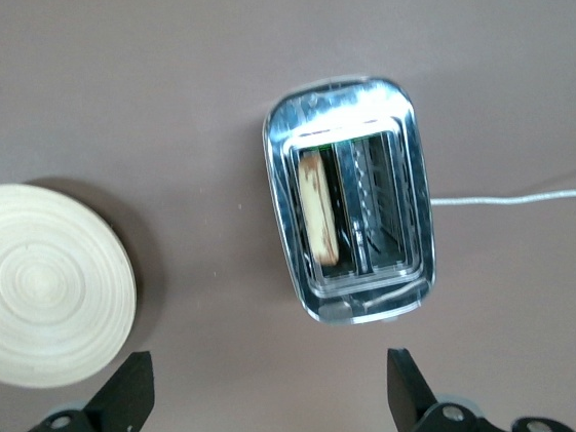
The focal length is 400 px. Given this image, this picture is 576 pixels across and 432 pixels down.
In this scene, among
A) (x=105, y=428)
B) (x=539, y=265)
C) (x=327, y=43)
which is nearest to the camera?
(x=105, y=428)

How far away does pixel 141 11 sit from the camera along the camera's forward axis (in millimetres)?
523

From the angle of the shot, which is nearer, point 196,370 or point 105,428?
point 105,428

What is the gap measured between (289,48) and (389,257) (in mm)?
311

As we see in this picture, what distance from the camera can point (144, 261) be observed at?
1.966ft

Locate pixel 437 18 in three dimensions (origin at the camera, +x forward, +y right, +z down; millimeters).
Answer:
(521, 201, -264)

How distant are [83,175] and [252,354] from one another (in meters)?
0.367

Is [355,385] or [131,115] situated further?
[355,385]

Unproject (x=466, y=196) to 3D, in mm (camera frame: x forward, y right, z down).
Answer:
(572, 261, -29)

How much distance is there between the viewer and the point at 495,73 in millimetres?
535

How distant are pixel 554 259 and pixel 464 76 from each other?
31.0cm

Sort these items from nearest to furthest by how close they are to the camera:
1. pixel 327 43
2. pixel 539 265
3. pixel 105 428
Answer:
pixel 105 428 < pixel 327 43 < pixel 539 265

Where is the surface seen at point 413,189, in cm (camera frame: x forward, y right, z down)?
(39.1, 12.5, -2.7)

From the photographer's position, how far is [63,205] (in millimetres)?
544

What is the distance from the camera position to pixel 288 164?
38.6cm

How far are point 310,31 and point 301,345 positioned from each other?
0.459 metres

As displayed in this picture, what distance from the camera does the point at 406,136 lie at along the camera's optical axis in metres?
0.380

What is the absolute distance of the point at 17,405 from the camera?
651 millimetres

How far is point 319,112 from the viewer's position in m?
0.373

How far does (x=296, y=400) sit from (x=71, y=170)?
0.492 m

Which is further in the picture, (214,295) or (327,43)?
(214,295)

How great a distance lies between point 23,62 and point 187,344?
18.24 inches

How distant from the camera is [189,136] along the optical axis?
557mm
